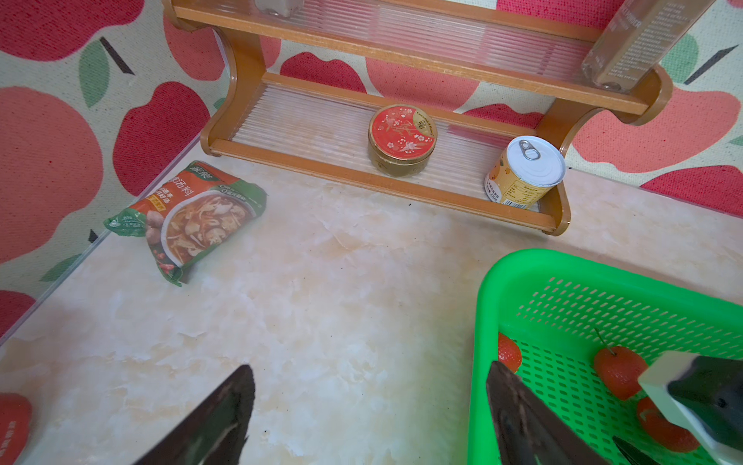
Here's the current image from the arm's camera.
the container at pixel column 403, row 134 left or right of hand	right
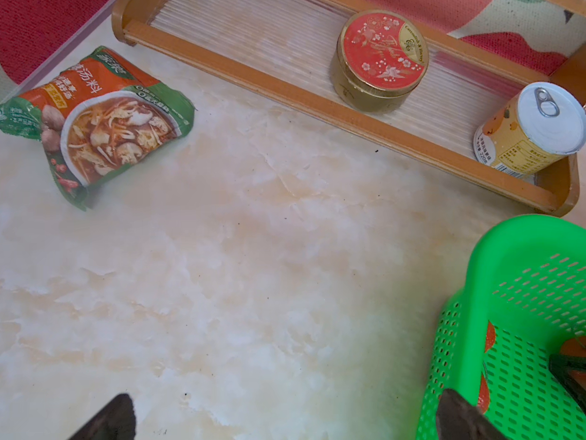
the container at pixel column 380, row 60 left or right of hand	right
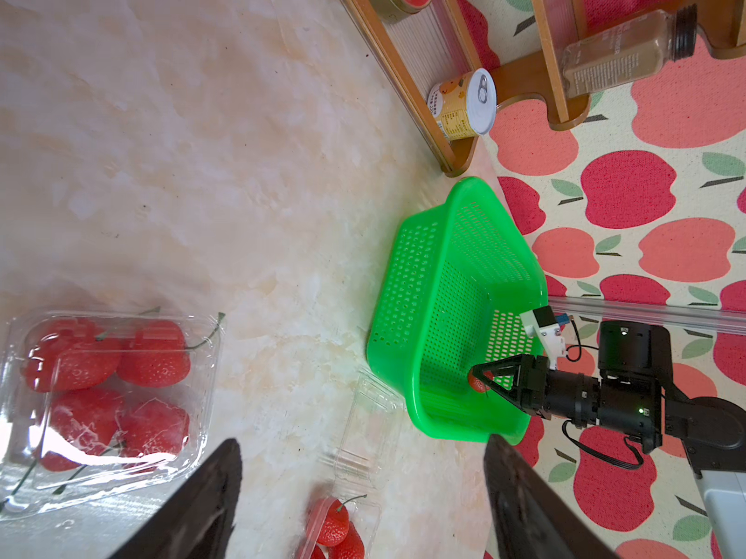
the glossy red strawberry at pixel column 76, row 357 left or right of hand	left
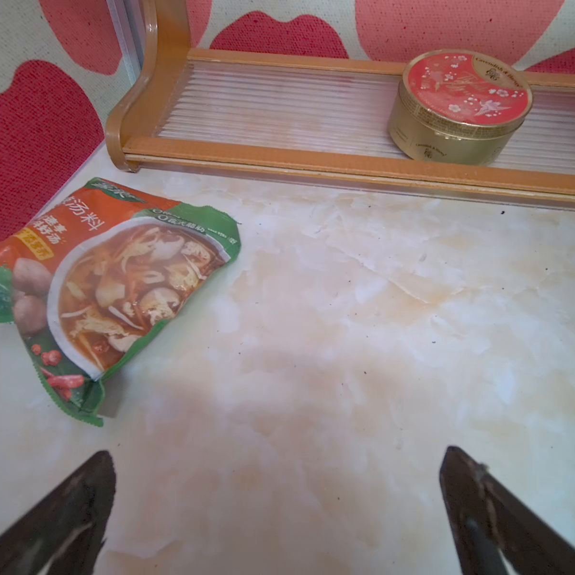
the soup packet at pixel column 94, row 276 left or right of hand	left
